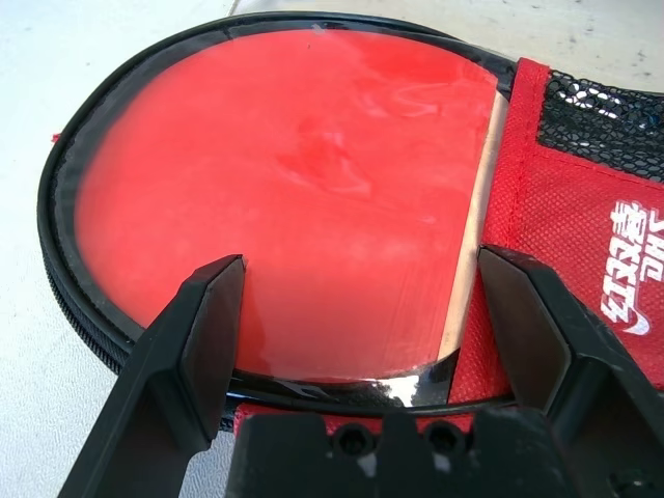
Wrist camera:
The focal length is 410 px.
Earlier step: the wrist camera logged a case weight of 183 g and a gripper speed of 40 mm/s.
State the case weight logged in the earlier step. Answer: 183 g
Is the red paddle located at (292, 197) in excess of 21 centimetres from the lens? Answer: No
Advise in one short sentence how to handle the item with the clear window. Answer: Grip it gently by its edge so the clear window isn't scratched or creased.
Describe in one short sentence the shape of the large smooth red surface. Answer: It is rounded like an oval, with one straight edge on the right.
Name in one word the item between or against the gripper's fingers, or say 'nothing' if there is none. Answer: Case
